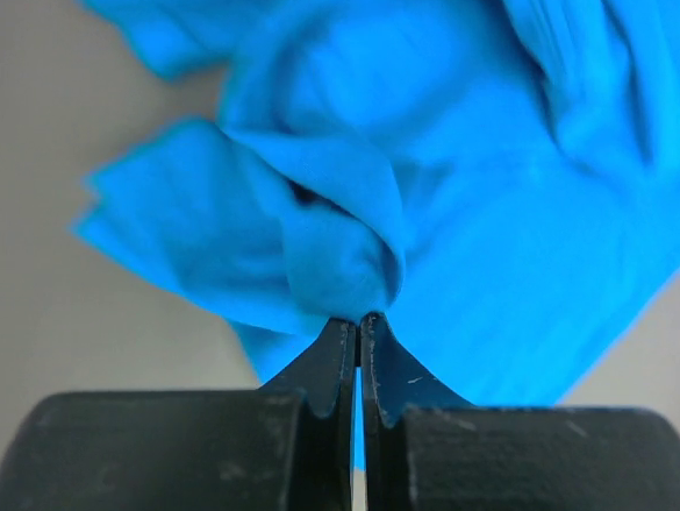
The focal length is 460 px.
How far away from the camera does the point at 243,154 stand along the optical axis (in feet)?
0.56

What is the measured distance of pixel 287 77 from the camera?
16.0 cm

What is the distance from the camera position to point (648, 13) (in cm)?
19.2

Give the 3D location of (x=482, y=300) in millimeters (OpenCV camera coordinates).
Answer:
(74, 23, 231)

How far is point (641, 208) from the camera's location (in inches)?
9.73

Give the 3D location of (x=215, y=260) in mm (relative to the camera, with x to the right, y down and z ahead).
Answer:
(-49, 2, 182)

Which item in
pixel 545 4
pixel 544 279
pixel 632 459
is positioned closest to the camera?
pixel 632 459

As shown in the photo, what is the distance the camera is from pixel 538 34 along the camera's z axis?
16.9cm

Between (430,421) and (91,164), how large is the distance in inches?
7.36

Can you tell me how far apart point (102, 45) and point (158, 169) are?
50mm

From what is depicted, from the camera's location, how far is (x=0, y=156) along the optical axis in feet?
0.56

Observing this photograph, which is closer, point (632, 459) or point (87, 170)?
point (632, 459)

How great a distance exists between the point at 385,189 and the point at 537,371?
6.42 inches

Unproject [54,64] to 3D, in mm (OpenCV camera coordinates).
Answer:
(-106, -71, 170)

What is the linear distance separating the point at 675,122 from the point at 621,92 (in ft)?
0.12

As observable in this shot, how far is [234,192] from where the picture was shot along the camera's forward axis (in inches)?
7.01

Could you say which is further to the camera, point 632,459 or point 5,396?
point 5,396

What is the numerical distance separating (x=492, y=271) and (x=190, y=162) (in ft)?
0.50

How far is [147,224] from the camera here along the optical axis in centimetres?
17.8

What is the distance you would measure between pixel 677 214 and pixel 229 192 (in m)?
0.25

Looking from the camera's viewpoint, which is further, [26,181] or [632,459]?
[26,181]

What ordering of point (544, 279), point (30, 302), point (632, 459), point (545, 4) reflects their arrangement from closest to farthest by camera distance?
point (632, 459), point (545, 4), point (30, 302), point (544, 279)

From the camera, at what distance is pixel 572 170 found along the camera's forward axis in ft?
0.73
